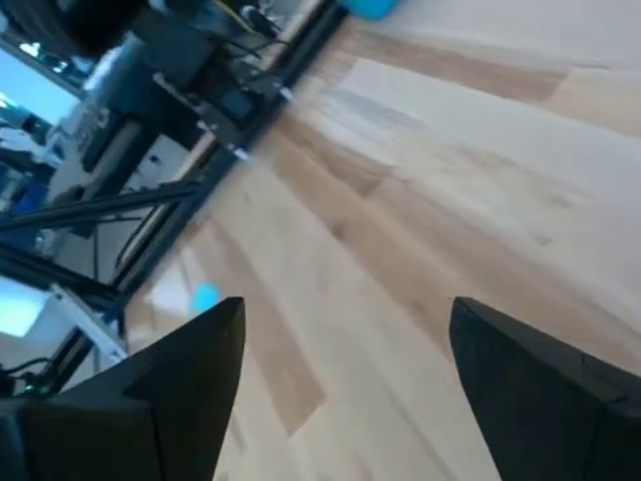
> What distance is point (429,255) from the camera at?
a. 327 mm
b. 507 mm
a
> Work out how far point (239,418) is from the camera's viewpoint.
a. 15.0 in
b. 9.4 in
a
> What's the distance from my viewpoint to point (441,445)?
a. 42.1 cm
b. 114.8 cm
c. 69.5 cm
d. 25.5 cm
d
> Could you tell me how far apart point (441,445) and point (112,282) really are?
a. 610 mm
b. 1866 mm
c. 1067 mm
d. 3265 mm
a
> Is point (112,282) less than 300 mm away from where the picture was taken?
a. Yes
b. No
b
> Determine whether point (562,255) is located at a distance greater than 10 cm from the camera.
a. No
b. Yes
b
